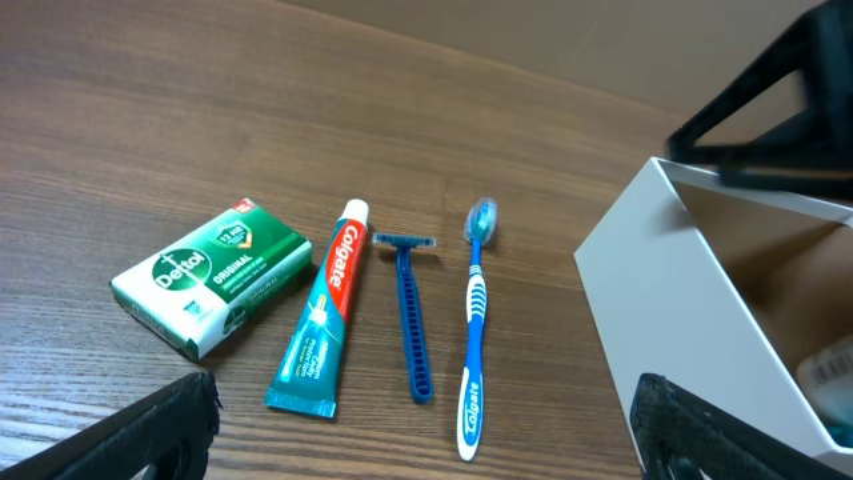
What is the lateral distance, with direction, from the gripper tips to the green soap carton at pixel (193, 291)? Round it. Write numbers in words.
left: twelve centimetres
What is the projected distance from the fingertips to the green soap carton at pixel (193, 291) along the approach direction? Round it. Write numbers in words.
eleven centimetres
